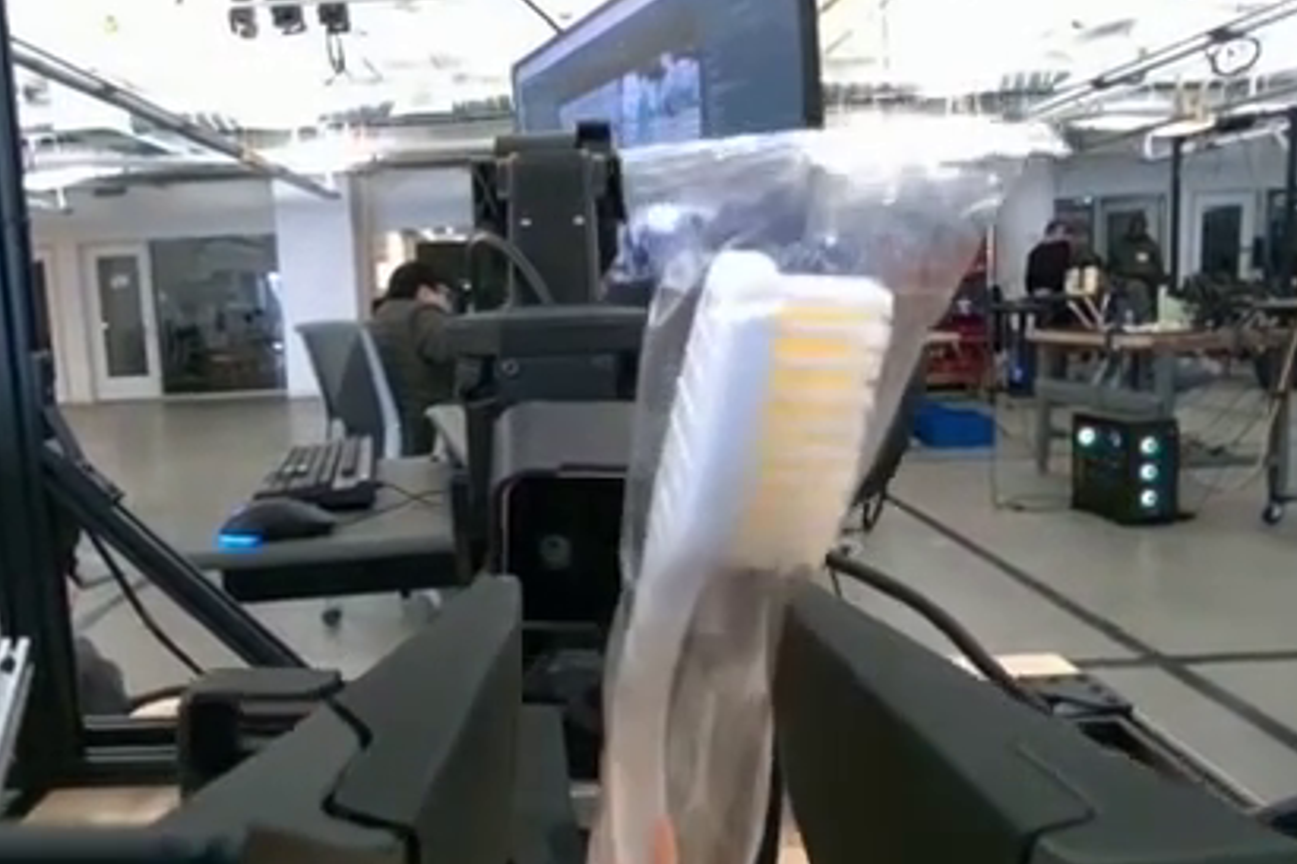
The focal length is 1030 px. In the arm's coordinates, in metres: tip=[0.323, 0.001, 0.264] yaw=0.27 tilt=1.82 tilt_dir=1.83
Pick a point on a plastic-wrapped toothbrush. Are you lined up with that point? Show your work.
Plastic-wrapped toothbrush: pixel (782, 362)
Where the gripper would land if lowered vertically: (647, 660)
Gap right in the picture ≈ 0.012 m
Gap up in the picture ≈ -0.013 m, ignoring height (the point only appears above the landing spot because of the viewpoint)
Picture right, in the arm's axes = (cos(yaw), sin(yaw)) = (cos(0.27), sin(0.27)) = (0.964, 0.267)
Picture up, in the arm's axes = (-sin(yaw), cos(yaw)) = (-0.267, 0.964)
Move = gap right × picture right + gap up × picture up = 0.012 × (0.964, 0.267) + (-0.013) × (-0.267, 0.964) = (0.015, -0.009) m
Target = tip + move = (0.323, 0.001) + (0.015, -0.009) = (0.338, -0.008) m
Distance to move = √(0.015² + (-0.009)²) = 0.017 m
Lined up (within 0.02 m)? 0.017 < 0.02, so yes
